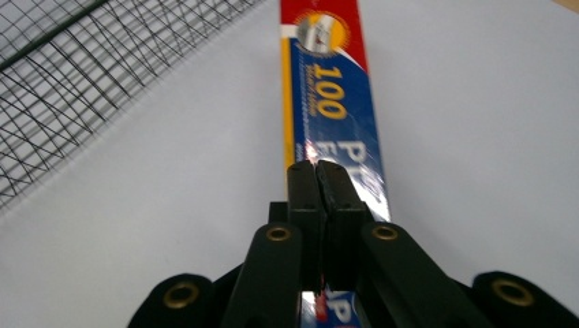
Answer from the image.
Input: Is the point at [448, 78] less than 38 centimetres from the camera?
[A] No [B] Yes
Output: B
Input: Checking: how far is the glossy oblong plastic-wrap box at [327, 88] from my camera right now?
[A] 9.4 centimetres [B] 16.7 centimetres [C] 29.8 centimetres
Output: B
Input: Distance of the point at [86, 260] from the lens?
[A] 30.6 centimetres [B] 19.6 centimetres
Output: B
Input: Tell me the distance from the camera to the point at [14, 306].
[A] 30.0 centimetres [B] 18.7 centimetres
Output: B
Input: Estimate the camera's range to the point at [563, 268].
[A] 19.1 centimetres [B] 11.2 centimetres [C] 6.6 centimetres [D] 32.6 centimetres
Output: A
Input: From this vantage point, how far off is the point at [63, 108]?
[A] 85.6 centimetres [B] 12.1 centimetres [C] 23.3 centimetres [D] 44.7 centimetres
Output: C
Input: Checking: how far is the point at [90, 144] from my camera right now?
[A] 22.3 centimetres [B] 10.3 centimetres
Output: A
